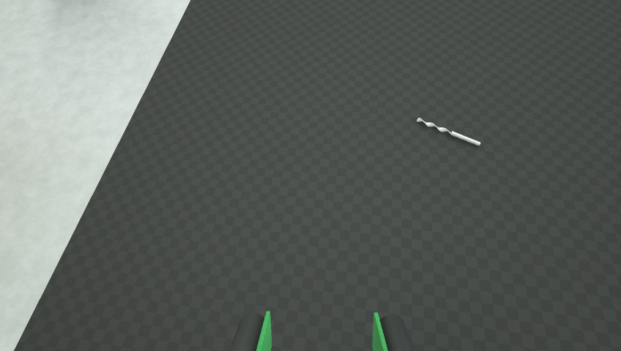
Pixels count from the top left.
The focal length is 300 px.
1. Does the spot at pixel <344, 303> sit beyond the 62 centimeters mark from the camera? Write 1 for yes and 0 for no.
0
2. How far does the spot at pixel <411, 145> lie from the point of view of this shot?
32.8 centimeters.
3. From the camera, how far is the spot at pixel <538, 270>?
26.4 centimeters.
